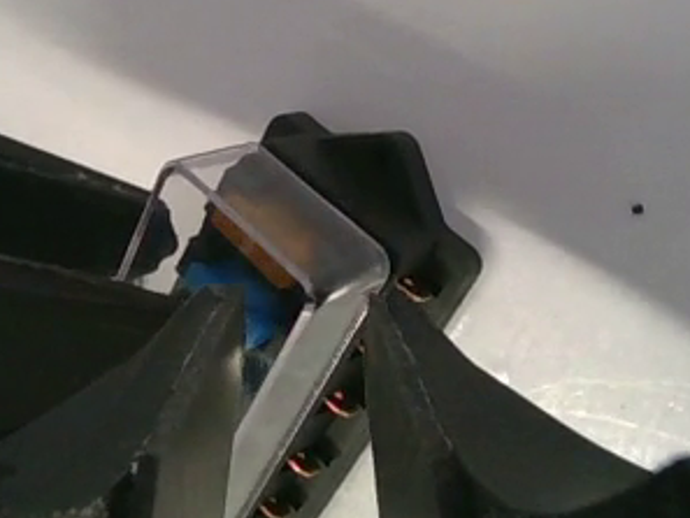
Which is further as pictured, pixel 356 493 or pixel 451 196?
pixel 356 493

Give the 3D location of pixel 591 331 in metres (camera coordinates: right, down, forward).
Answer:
(0.044, 0.013, 0.166)

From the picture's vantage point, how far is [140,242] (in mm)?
168

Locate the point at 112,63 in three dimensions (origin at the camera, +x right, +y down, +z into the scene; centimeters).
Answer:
(-5.8, -4.9, 22.4)

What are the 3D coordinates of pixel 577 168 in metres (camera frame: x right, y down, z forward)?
(0.041, -0.016, 0.162)

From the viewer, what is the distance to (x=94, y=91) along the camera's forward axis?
0.23 meters

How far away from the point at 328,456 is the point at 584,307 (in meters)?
0.06

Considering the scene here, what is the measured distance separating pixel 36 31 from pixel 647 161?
0.538 ft

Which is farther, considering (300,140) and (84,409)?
(300,140)

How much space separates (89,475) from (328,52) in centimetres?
13.0

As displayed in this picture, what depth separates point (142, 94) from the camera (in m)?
0.22

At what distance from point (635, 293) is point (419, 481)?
0.09m

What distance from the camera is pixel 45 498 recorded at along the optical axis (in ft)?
0.22

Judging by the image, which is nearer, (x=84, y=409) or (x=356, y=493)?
(x=84, y=409)

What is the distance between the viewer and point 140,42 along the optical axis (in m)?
0.22

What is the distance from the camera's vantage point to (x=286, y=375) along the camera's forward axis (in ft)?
0.54

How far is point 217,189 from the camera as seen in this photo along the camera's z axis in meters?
0.16

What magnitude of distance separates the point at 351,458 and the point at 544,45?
93 mm

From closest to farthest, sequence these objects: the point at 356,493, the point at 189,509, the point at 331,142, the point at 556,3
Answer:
the point at 189,509 → the point at 556,3 → the point at 331,142 → the point at 356,493

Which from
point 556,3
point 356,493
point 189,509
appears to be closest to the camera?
point 189,509

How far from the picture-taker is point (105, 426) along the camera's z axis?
87 mm

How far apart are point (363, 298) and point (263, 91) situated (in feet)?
0.20

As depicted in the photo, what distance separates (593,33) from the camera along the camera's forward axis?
15.5 centimetres
